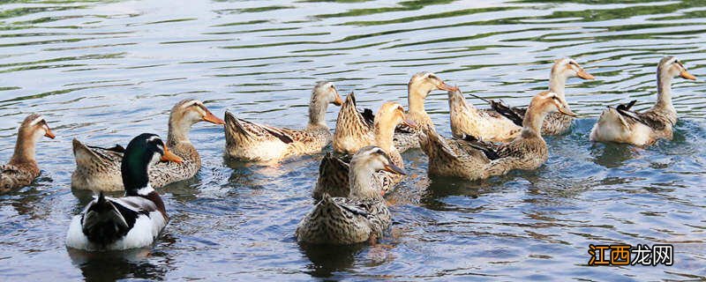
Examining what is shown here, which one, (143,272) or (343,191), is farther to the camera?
(343,191)

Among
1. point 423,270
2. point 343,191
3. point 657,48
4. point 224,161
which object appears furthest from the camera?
point 657,48

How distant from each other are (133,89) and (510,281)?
10.5m

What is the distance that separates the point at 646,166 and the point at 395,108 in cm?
314

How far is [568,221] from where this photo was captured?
36.7ft

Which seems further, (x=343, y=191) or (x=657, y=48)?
(x=657, y=48)

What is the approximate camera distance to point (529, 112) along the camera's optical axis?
14508mm

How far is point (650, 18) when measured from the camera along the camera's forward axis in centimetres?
2209

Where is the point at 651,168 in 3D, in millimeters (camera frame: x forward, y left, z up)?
(13312, -3508, -326)

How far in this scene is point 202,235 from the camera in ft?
36.1

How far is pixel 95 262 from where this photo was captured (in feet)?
33.5

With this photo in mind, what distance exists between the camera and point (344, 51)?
20281 mm

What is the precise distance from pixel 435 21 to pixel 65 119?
8553 mm

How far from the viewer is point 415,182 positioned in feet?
44.2

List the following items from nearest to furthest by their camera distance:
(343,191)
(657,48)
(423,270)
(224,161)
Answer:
(423,270)
(343,191)
(224,161)
(657,48)

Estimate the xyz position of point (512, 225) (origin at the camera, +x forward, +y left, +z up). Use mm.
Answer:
(11094, -1559, -825)

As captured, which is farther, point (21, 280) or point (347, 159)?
point (347, 159)

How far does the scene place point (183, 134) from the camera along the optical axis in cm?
1474

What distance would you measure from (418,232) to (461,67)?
847 centimetres

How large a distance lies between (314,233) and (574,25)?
12684 mm

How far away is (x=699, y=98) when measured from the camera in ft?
55.7

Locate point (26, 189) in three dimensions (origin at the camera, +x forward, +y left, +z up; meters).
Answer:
(13.28, 3.83, -0.56)

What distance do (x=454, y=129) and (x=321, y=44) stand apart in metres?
6.00
